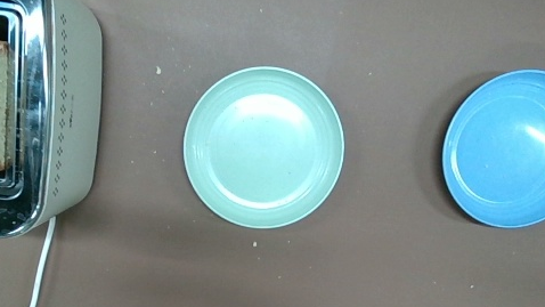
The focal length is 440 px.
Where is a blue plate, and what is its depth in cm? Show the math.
Position in the image: (518, 148)
Edges: (517, 71), (517, 227)
Size in the image = 227 - 71 = 156 px
Real size ≈ 19.9 cm
Depth = focal length · real size / size in the image = 440 · 19.9 / 156 = 56.1 cm
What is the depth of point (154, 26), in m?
0.535
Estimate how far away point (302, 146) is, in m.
0.561
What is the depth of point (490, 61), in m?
0.553
